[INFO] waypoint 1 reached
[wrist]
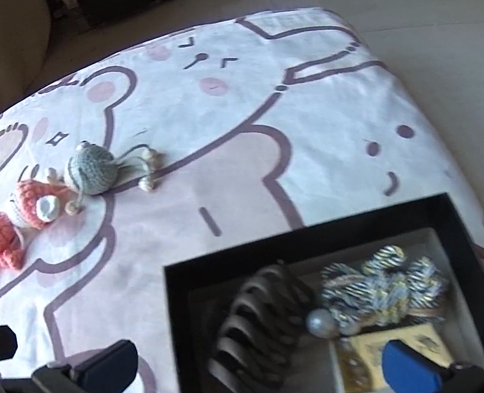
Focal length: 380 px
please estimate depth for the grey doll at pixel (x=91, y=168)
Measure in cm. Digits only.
34.4
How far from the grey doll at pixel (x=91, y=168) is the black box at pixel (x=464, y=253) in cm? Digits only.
32.3
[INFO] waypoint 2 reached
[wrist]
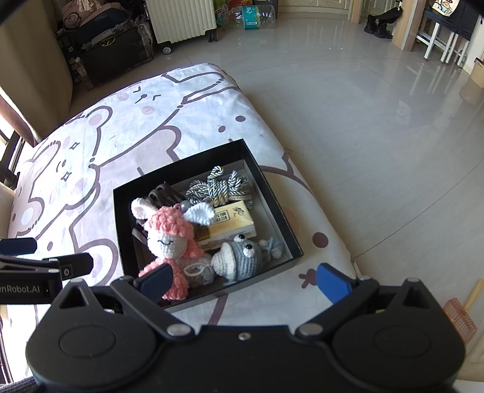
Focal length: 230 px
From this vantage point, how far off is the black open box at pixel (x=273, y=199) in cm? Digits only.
25.3
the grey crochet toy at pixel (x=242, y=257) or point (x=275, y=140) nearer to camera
grey crochet toy at pixel (x=242, y=257)
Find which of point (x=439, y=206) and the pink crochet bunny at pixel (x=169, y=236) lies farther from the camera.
point (x=439, y=206)
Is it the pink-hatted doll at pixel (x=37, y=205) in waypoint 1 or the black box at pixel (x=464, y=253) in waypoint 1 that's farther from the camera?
pink-hatted doll
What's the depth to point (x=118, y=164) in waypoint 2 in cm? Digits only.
37.3
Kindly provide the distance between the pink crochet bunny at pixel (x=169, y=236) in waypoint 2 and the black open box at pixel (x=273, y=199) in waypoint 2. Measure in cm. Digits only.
12.1
